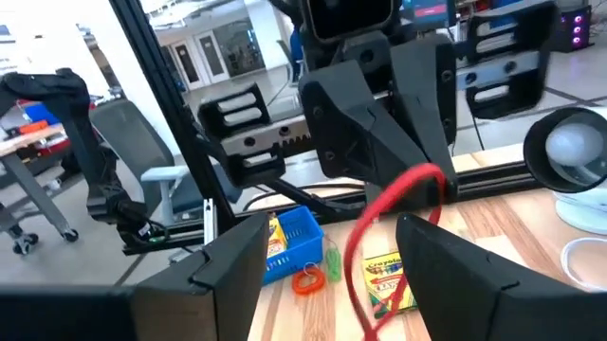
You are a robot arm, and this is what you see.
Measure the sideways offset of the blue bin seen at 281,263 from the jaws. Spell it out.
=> Left forty-eight millimetres.
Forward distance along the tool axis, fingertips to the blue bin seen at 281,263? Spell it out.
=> Three hundred nineteen millimetres.
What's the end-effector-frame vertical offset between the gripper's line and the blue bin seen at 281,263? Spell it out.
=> Down two hundred sixty millimetres.
